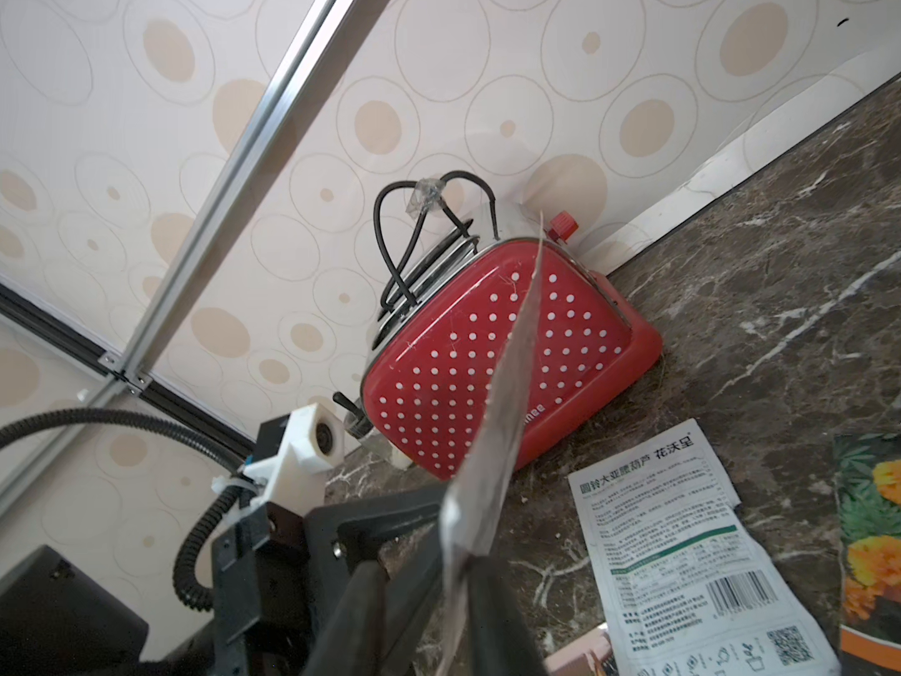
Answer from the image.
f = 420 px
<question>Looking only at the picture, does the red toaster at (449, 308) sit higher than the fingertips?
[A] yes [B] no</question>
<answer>[A] yes</answer>
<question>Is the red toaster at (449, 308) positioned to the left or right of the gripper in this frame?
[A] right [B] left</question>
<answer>[A] right</answer>
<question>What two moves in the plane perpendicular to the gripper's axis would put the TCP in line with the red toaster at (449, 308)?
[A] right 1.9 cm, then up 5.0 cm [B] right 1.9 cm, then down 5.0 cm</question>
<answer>[B] right 1.9 cm, then down 5.0 cm</answer>
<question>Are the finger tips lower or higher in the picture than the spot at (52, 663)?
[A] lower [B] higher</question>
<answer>[B] higher</answer>
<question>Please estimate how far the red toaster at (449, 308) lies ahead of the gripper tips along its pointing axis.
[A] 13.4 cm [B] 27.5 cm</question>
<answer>[B] 27.5 cm</answer>
